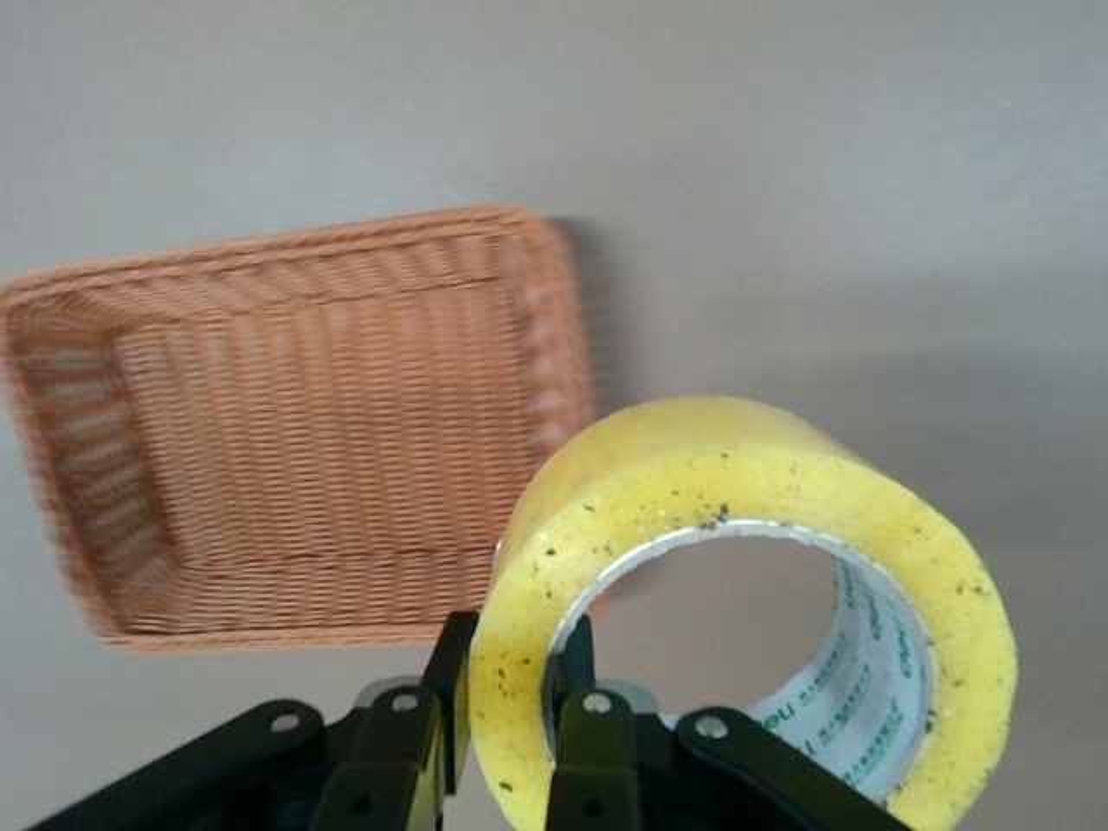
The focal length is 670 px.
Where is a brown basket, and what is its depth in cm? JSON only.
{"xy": [289, 431], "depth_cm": 44.3}
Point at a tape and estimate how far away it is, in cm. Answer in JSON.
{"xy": [897, 705], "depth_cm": 15.0}
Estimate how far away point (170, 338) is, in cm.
43.5
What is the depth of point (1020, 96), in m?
0.353
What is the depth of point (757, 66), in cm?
36.3
